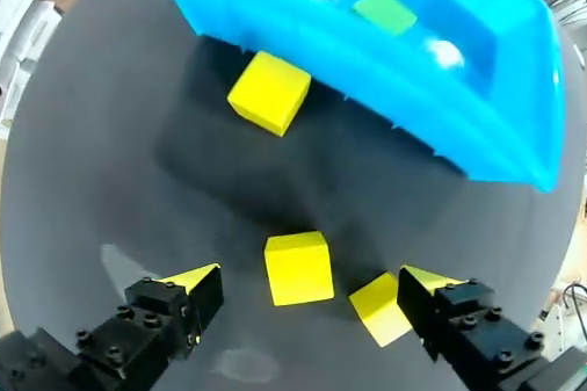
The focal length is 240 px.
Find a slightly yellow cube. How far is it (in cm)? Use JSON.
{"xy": [296, 259], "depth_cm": 11.0}
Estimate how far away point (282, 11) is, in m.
0.08
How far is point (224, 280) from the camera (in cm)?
13.6
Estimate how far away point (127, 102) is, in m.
0.13
